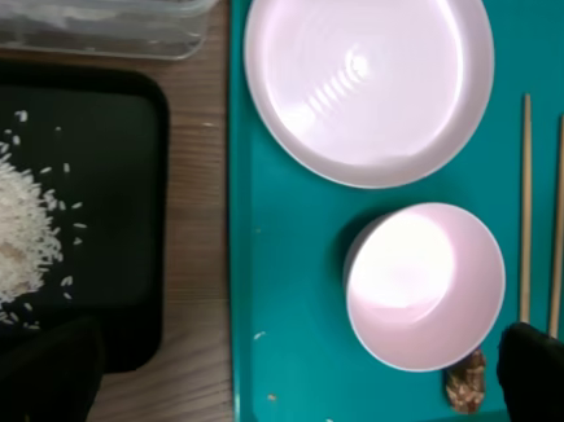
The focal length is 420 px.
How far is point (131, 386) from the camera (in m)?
0.300
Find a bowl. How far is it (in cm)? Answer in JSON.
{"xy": [424, 262], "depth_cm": 33.6}
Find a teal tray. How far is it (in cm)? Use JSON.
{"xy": [309, 378], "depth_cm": 32.7}
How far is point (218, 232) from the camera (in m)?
0.305
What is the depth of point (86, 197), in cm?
28.1
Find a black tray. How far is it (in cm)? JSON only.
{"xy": [104, 105], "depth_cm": 27.8}
